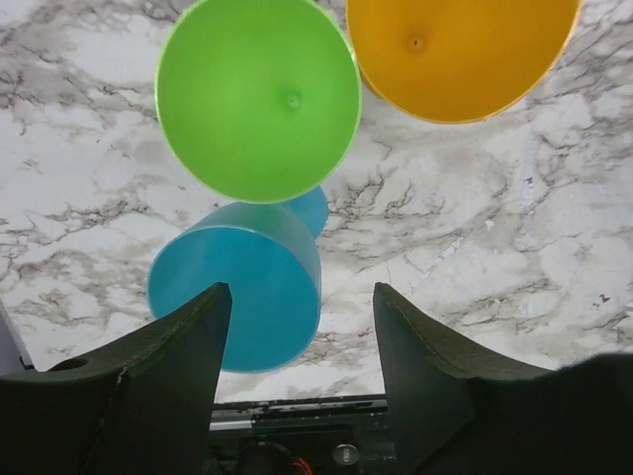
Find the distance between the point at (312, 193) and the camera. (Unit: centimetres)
33.3 cm
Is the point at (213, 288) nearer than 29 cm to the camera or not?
yes
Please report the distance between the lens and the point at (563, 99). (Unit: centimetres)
29.6 cm
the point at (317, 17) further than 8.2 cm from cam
yes
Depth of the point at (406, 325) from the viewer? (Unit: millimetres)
99 mm
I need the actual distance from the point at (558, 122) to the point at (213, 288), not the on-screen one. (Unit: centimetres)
30.1 cm
